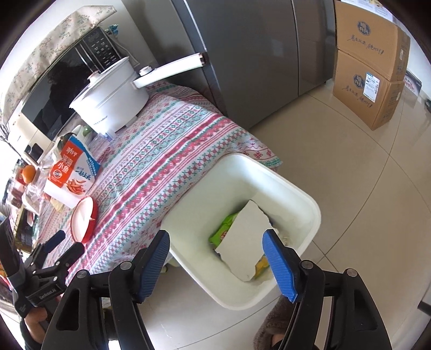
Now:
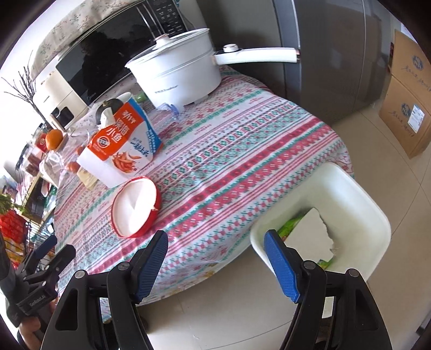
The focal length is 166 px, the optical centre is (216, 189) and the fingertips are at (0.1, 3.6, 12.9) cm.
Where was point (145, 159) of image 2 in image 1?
[89, 182]
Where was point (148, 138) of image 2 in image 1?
[88, 165]
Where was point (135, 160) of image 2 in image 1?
[82, 184]
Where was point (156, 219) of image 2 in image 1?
[95, 227]
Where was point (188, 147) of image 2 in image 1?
[116, 167]
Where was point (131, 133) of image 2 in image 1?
[74, 164]
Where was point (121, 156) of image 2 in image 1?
[72, 182]
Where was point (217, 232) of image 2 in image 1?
[126, 231]
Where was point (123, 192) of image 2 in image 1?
[77, 210]
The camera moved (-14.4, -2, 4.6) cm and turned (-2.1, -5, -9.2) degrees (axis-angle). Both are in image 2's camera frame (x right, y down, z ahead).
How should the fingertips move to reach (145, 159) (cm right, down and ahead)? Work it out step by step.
In image 1: (89, 182)
Lens distortion: too large to triangulate
Estimated depth ≈ 31.4 cm
Right of the camera ≈ -14.5 cm
Down from the camera ≈ -6.1 cm
From the fingertips = (right, down, depth) - fingertips = (-14.5, -6.1, 31.4) - (0.1, 3.6, 12.9) = (-14.6, -9.7, 18.5) cm
Between the fingers? no
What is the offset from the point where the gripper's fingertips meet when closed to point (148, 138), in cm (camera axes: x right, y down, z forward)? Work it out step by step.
In image 1: (88, 165)
Lens distortion: too large to triangulate
Estimated depth ≈ 30.6 cm
Right of the camera ≈ -14.0 cm
Down from the camera ≈ -10.4 cm
From the fingertips = (right, down, depth) - fingertips = (-14.0, -10.4, 30.6) - (0.1, 3.6, 12.9) = (-14.1, -14.0, 17.7) cm
Between the fingers? no
